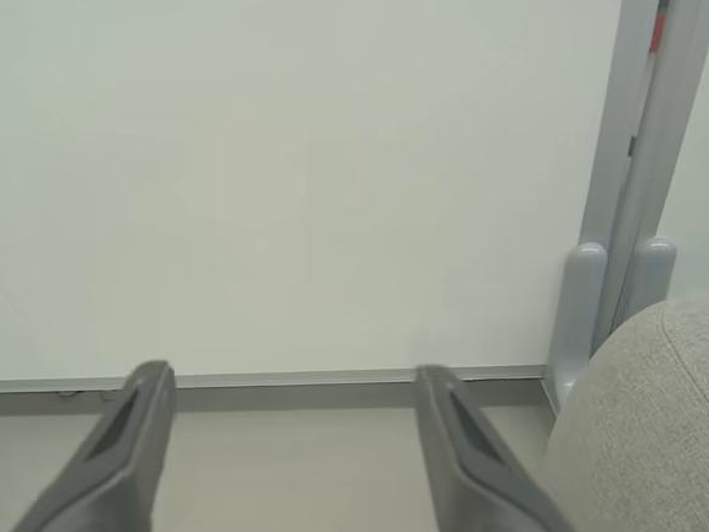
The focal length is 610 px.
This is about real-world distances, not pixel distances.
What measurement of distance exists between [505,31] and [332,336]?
35.2 cm

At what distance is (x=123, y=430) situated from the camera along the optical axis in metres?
0.09

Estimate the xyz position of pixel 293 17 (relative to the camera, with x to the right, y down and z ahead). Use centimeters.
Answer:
(-5.4, -21.4, 54.3)

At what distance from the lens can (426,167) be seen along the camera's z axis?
0.61 meters

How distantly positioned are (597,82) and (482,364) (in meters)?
0.32

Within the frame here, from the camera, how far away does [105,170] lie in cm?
59.8

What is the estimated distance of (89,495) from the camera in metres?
0.07

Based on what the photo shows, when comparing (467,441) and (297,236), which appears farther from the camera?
(297,236)

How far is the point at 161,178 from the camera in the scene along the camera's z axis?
1.984 ft

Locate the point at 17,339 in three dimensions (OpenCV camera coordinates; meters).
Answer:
(-0.415, 0.089, 0.694)

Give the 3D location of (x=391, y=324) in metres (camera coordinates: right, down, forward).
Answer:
(0.041, 0.068, 0.698)

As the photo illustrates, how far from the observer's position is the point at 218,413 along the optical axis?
30.67 inches

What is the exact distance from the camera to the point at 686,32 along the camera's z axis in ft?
1.87

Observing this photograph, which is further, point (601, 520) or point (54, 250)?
point (54, 250)

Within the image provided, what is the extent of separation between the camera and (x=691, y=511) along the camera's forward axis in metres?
0.29

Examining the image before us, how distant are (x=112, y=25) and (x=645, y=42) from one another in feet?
1.53

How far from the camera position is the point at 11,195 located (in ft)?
1.99

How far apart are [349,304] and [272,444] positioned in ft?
0.68

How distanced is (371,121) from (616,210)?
26.6cm

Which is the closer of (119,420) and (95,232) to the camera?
(119,420)

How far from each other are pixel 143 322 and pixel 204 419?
0.17m

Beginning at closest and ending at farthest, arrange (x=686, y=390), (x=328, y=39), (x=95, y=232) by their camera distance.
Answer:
(x=686, y=390) < (x=328, y=39) < (x=95, y=232)

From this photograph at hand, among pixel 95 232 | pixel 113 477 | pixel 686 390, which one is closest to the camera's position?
pixel 113 477
